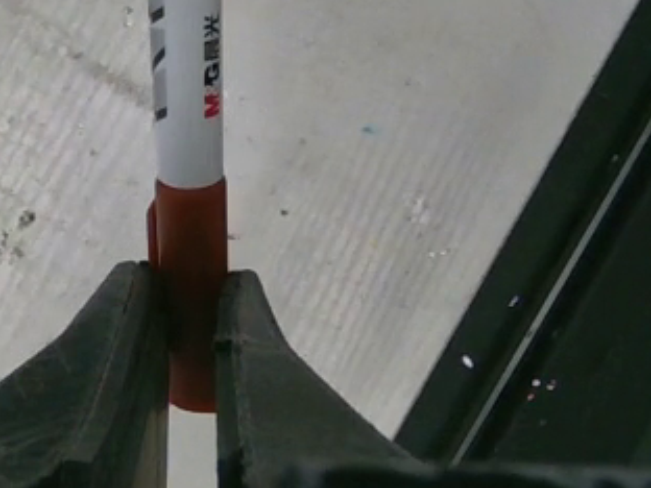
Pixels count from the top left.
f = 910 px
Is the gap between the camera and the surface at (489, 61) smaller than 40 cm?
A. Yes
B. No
A. Yes
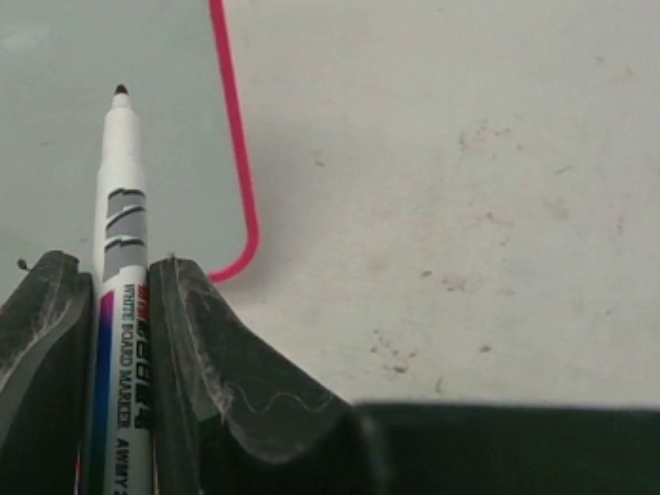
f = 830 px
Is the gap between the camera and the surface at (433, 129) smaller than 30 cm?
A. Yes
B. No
B. No
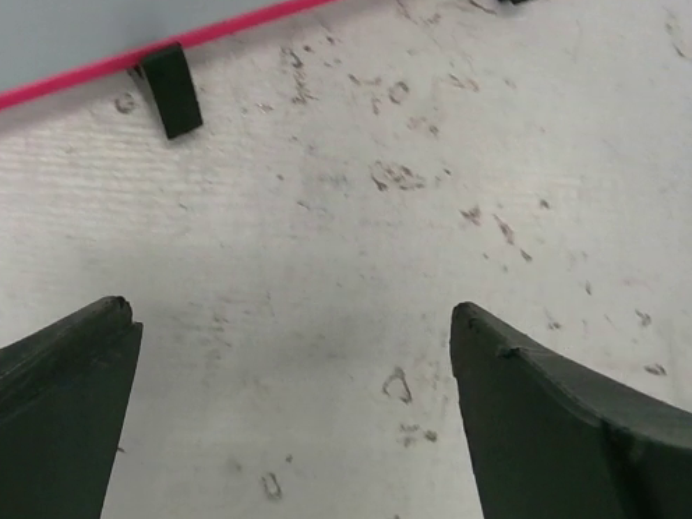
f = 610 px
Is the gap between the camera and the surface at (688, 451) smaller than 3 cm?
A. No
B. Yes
A. No
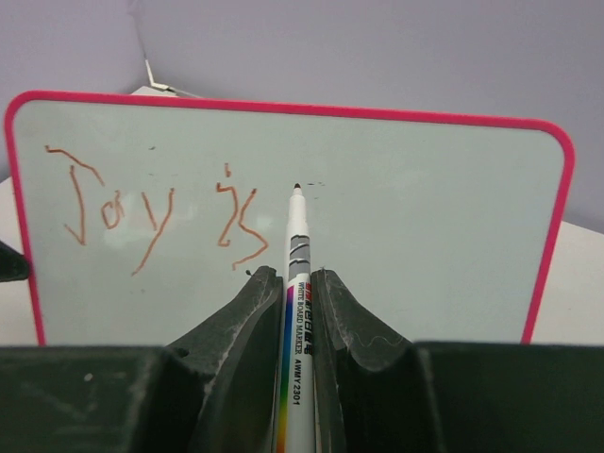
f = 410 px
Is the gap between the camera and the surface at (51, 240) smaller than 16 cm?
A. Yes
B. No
B. No
